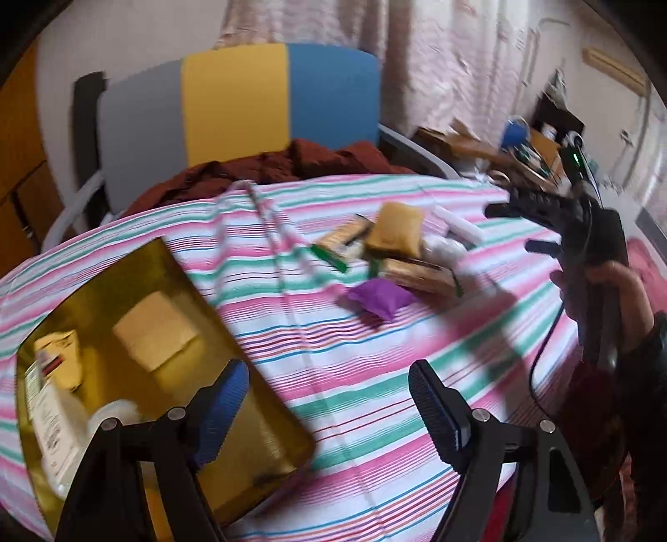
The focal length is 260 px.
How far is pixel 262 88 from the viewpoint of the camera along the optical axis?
0.66 meters

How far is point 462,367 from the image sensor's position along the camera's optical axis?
0.743 feet

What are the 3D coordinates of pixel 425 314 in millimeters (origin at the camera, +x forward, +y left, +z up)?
(271, -109, -26)

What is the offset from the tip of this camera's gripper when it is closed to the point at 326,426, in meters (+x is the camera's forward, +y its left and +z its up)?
(0.051, 0.001, -0.071)

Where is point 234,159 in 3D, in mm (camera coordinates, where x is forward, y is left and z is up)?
(785, 332, 470)

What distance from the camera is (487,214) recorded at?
0.764 ft

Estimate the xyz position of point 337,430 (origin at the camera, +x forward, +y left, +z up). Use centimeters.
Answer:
(17.9, -0.7, -10.8)

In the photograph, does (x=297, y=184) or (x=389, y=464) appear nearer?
(x=389, y=464)

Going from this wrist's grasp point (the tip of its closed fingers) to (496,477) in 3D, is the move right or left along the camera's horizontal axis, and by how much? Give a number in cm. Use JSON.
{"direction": "right", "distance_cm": 4.6}

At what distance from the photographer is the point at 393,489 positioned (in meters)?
0.15

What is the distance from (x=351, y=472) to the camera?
0.16 metres

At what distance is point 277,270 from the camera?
11.46 inches

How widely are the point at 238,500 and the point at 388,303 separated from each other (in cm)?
22.2

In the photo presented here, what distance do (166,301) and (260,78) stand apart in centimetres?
86.0

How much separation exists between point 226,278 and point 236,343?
123 millimetres

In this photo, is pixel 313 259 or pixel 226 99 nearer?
pixel 313 259

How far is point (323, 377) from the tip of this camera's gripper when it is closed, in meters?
0.09

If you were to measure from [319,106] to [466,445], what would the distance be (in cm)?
101.2

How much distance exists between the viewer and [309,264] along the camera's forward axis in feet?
0.96

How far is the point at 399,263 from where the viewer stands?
292 mm

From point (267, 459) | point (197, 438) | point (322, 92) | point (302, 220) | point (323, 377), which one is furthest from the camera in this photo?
point (322, 92)

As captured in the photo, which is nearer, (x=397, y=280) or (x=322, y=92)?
(x=397, y=280)

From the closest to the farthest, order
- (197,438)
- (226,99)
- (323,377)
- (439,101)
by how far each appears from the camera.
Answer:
(197,438)
(323,377)
(226,99)
(439,101)

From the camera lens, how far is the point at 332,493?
0.15 meters

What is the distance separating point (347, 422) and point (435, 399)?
0.12 metres

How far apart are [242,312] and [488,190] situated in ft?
2.23

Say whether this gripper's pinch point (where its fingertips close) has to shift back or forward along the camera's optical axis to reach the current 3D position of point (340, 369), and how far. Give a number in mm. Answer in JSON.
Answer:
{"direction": "forward", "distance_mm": 86}
